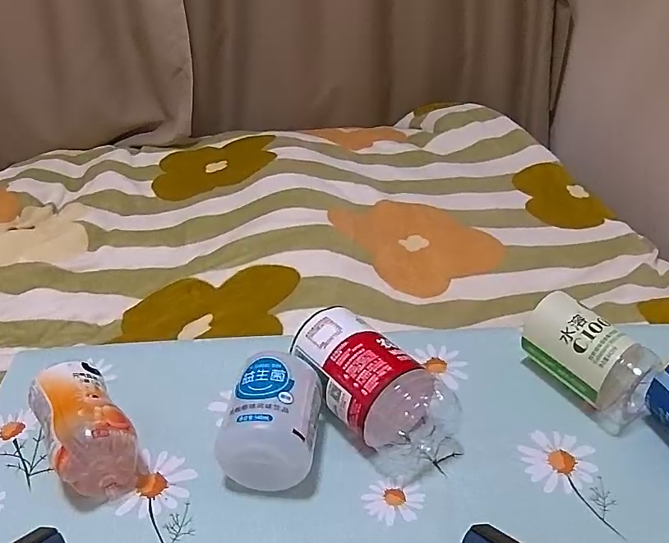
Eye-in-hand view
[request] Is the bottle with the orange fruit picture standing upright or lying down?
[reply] It is lying down on its side.
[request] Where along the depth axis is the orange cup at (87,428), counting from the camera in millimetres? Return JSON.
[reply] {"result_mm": 337}
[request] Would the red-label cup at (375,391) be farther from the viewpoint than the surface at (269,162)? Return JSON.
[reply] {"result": false}
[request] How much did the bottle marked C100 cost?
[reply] I can't tell its price from the photo.
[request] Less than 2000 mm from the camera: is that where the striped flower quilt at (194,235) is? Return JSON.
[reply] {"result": true}
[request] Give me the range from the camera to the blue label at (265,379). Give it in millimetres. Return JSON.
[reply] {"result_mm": 373}
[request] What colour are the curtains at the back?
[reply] Brownish beige
